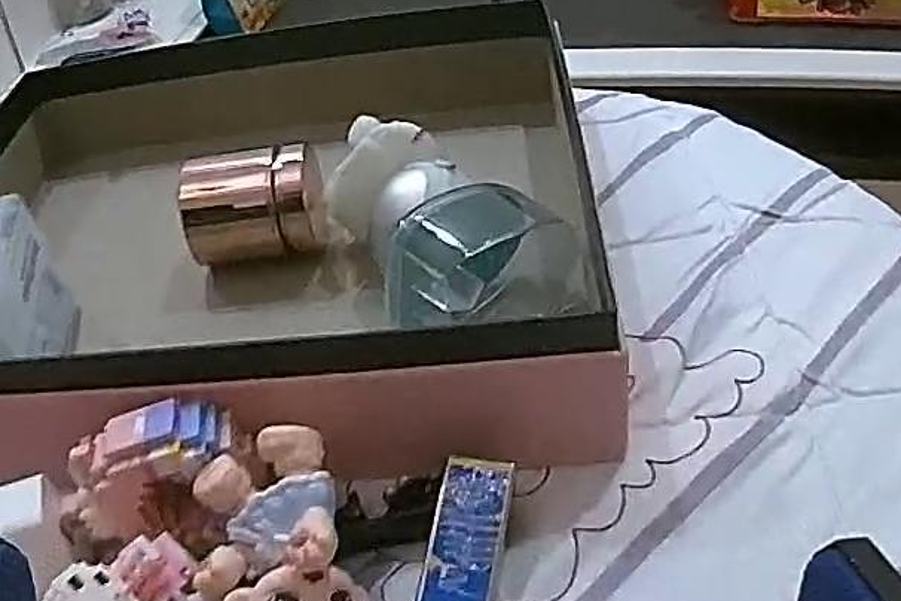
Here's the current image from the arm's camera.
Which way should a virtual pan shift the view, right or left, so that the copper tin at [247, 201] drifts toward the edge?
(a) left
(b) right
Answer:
b
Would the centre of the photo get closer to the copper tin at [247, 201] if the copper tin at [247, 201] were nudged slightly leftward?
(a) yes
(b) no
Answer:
b
